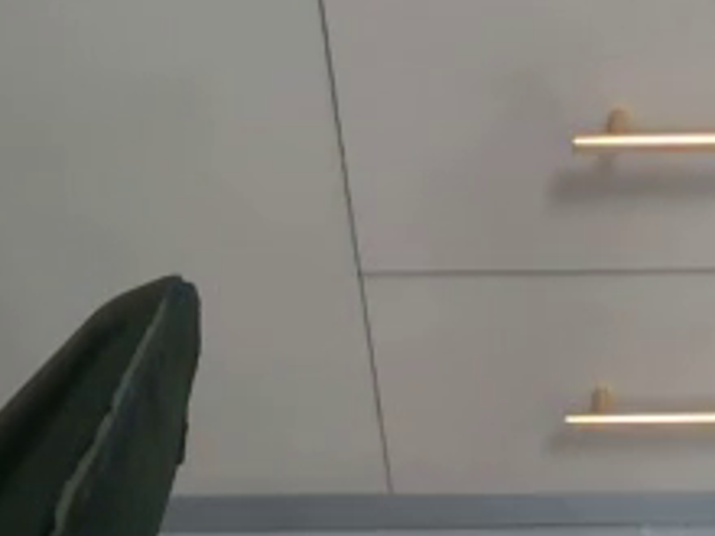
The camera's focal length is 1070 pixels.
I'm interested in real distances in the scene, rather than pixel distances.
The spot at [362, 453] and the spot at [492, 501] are 5.6 inches apart.
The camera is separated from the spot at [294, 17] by 21.8 inches.
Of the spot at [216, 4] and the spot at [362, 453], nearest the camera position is the spot at [216, 4].
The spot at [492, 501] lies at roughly 32.7 inches from the camera.
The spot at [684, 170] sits 22.8 inches from the camera.
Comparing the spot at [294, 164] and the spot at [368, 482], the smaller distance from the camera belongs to the spot at [294, 164].
